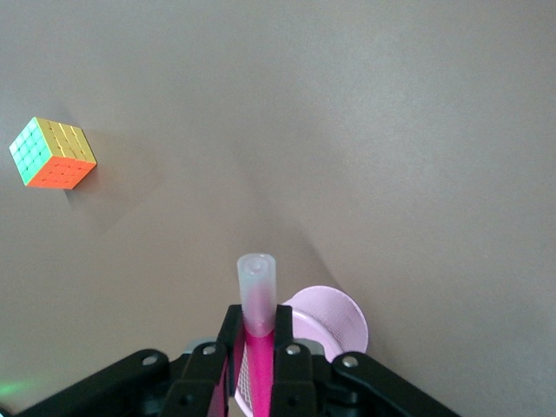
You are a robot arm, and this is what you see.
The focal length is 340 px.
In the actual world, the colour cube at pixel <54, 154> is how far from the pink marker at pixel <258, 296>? Approx. 362 mm.
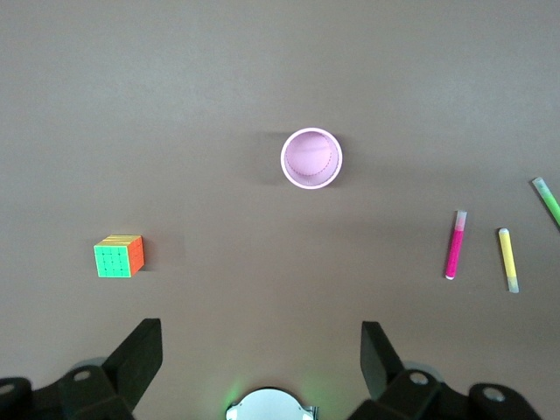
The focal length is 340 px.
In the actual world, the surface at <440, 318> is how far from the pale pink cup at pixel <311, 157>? Approx. 412 mm.
